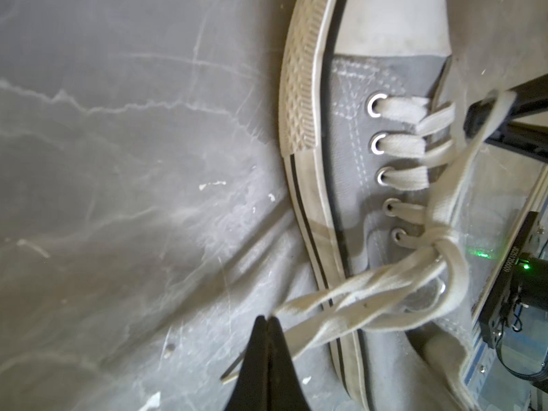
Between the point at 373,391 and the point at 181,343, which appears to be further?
the point at 373,391

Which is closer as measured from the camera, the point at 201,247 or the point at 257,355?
the point at 257,355

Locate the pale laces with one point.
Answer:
(399, 146)

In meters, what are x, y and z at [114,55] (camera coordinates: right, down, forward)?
(-0.053, -0.047, 0.073)

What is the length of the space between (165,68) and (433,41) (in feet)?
0.349

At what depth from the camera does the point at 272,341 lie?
7.9cm

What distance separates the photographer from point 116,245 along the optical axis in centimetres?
8.1

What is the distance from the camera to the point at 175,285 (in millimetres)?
95

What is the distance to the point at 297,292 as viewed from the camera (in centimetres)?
13.4

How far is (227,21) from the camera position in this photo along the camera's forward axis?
91 mm

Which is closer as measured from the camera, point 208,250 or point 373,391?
point 208,250

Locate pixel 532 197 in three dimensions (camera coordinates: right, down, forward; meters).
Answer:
(0.404, -0.013, 0.379)

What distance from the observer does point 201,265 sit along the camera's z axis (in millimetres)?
100

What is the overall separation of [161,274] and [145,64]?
2.92 inches

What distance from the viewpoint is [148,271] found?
0.088 meters

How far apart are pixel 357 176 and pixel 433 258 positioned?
0.044 meters

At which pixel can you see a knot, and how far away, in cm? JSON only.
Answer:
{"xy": [438, 245], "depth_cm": 9.8}

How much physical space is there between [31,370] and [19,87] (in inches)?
3.30

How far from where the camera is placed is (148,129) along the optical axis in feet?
0.267
